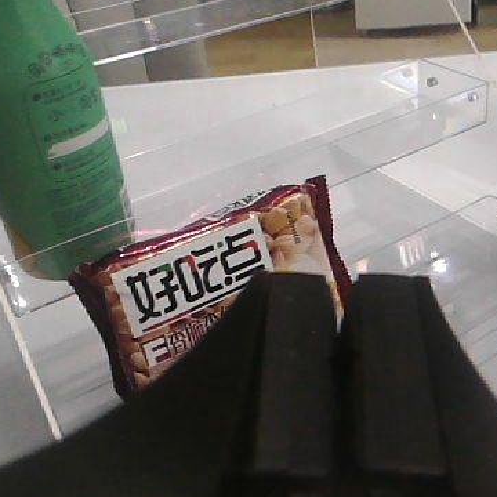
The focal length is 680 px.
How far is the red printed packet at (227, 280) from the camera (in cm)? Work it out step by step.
Actual span ≈ 13.3 cm
Edges: (99, 329), (333, 241)
Span in pixels = √((333 − 99)² + (329 − 241)²) = 250 px
Depth = focal length × actual span ÷ span in pixels = 680 × 13.3 ÷ 250 = 36.2 cm
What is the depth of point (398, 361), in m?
0.09
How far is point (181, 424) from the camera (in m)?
0.07
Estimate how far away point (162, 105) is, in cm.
87.1
